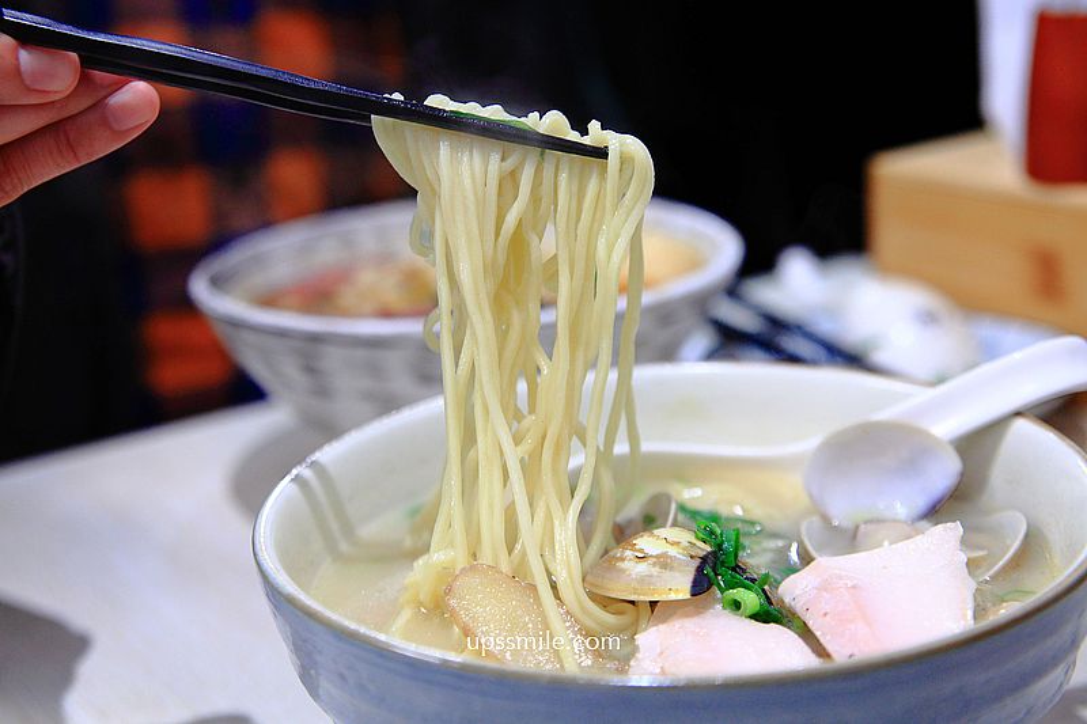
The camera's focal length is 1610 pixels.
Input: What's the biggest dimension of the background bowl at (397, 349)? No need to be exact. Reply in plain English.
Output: Estimated 18 centimeters.
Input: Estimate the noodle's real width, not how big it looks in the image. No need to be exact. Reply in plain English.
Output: My estimate is 5 centimeters.
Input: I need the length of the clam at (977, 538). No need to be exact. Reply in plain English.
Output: 6 centimeters, roughly.
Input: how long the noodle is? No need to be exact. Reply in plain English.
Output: It comes to about 14 centimeters.
